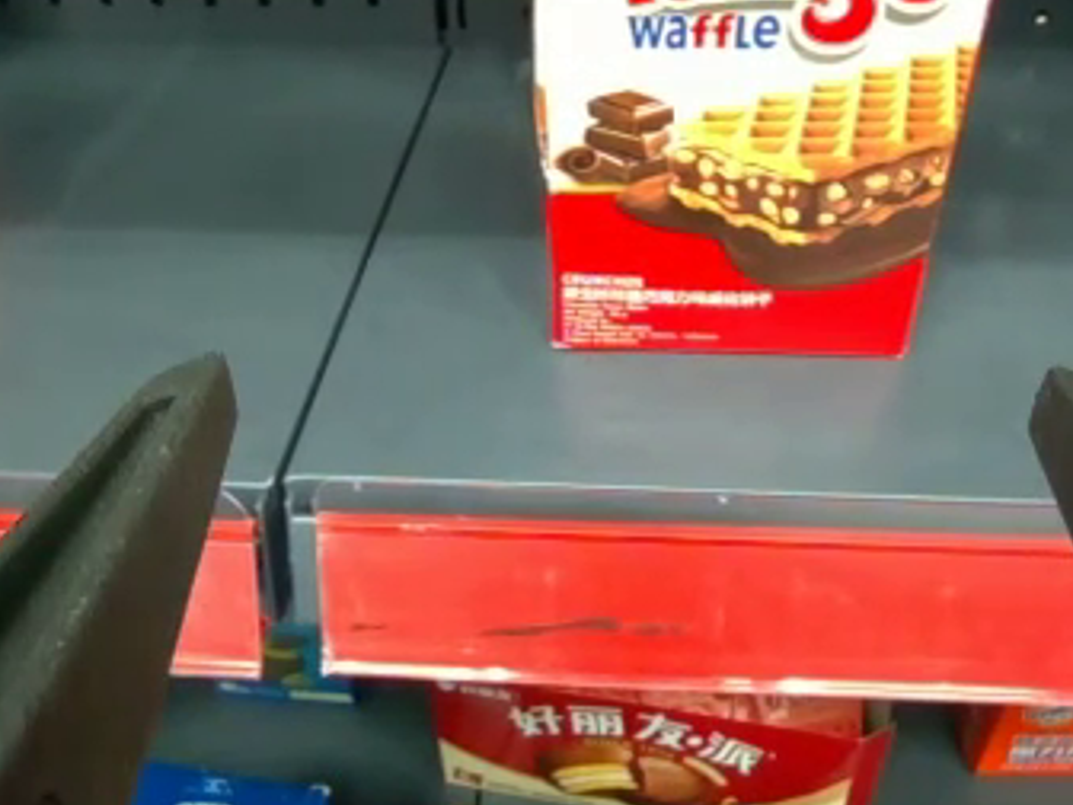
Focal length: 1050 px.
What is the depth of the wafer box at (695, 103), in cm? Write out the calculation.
Physical span ≈ 10.3 cm
Edge pixels: (534, 103), (969, 103)
Apparent span = 969 - 534 = 435 px
Depth = focal length * physical span / apparent span = 1050 * 10.3 / 435 = 24.9 cm
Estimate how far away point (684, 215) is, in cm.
26.8
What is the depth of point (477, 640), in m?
0.258
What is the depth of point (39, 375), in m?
0.296
